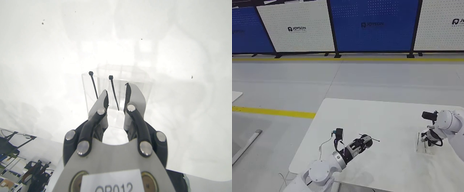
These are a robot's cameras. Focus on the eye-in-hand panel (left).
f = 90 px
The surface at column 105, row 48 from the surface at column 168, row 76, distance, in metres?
0.107 metres

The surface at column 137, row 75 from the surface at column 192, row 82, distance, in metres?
0.082 metres

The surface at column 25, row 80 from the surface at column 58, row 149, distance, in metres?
3.160 metres

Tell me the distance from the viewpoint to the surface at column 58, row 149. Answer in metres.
2.359 metres

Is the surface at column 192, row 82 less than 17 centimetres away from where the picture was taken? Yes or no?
yes

